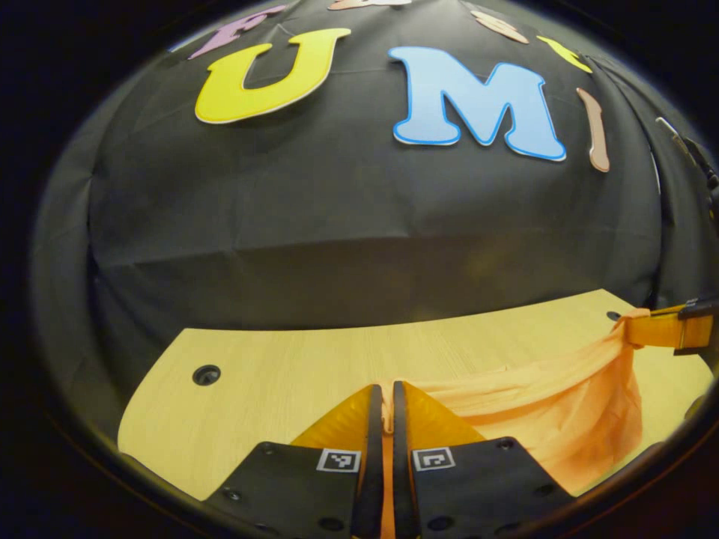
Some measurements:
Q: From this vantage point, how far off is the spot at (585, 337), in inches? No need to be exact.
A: About 11 inches.
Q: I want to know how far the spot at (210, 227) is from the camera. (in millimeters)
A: Close to 365 millimeters.
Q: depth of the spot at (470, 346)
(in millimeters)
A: It's roughly 346 millimeters from the lens.
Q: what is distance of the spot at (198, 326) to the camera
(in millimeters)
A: Approximately 438 millimeters.
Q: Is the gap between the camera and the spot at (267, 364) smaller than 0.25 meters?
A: No
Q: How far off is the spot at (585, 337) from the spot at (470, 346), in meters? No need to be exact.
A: Straight line: 0.26 meters.
